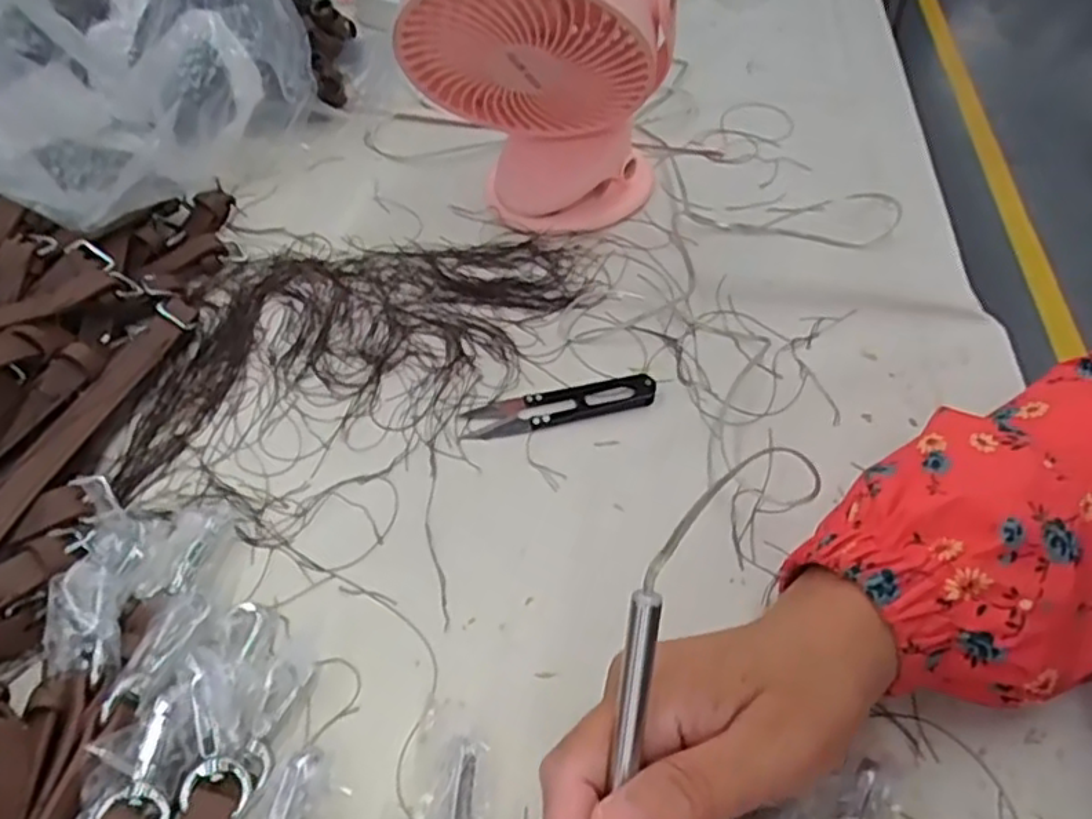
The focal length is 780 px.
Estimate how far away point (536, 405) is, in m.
0.404
